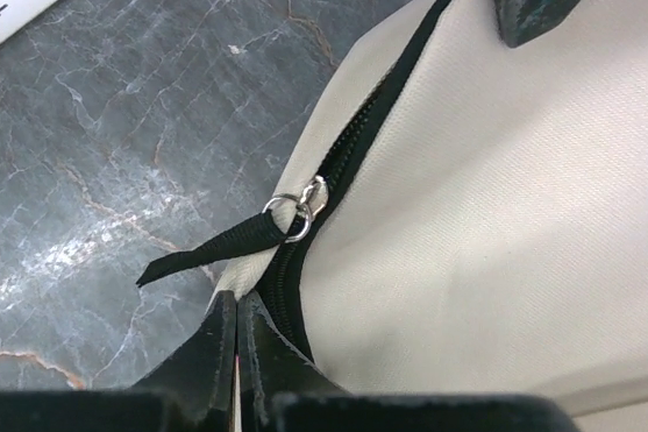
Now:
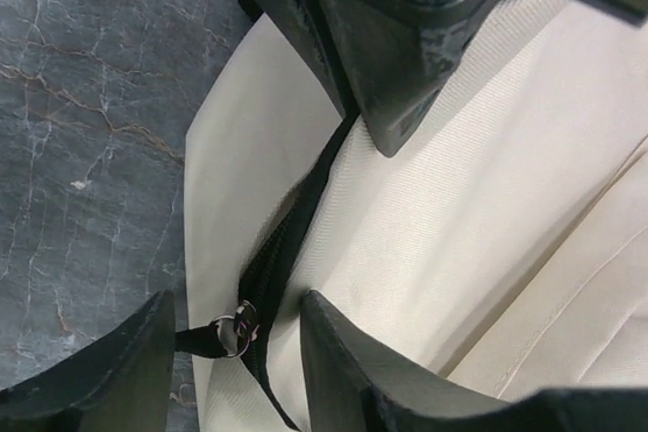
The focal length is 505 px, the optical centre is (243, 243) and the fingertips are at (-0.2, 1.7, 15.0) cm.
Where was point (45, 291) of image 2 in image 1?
[158, 122]
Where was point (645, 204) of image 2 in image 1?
out of view
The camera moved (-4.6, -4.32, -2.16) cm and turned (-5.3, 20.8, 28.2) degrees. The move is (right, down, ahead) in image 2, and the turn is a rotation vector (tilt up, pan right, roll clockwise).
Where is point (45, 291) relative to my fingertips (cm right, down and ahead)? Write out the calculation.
In image 1: (158, 122)
Lens distortion: small
Corrected for the turn = (158, 122) rotated by (5.3, -20.8, -28.2) degrees = (-123, 164)
Parallax in x = -123 − 45 = -168 px
Pixels from centre = -123 − 243 = -366 px
Depth = (focal length × move right − pixels from centre × move ahead) / parallax = (505 × (-4.6) − (-366) × (-2.16)) / (-168) = (-2323 − 790.56) / (-168) = -3113.56 / (-168) = 18.5 cm
Right of the camera = (x − centre x) × depth / focal length = (45 − 243) × 18.5 / 505 = -7.3 cm
Down from the camera = (y − centre y) × depth / focal length = (291 − 243) × 18.5 / 505 = 1.8 cm
Offset = (right, down, depth) − fingertips = (-7.3, 1.8, 18.5) − (-0.2, 1.7, 15.0) = (-7.1, 0.1, 3.5) cm
Between the fingers? no
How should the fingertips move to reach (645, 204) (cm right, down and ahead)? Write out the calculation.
In image 1: out of view, so can't triangulate
Depth ≈ 23.3 cm
Right of the camera ≈ 18.8 cm
Down from the camera ≈ -1.8 cm
Offset = (right, down, depth) − fingertips = (18.8, -1.8, 23.3) − (-0.2, 1.7, 15.0) = (19.0, -3.5, 8.3) cm
Between the fingers? no
